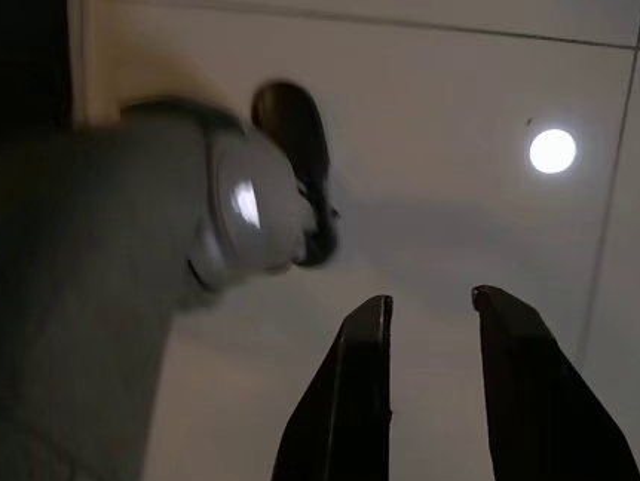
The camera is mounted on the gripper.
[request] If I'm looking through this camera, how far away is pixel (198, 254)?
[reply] About 10.6in
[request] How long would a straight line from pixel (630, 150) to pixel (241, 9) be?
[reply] About 15.9in
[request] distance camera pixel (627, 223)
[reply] About 23.3in
